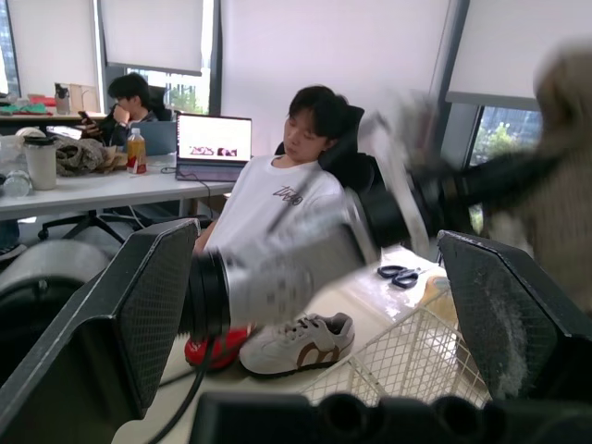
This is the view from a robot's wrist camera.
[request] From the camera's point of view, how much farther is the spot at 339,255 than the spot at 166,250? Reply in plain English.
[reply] The camera's distance to the spot at 339,255 is greater than its distance to the spot at 166,250 by 0.187 m.
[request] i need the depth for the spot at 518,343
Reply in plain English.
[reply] The z-distance from the camera to the spot at 518,343 is 0.068 m.
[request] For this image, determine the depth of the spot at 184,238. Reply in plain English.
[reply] The estimated depth of the spot at 184,238 from the camera is 0.093 m.
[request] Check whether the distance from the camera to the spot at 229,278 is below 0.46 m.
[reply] Yep.
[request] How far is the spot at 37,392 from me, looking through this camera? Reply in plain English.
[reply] The distance from the camera to the spot at 37,392 is 0.052 m.
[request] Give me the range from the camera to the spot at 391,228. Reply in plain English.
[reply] Along the camera's viewing axis, the spot at 391,228 is 0.258 m out.
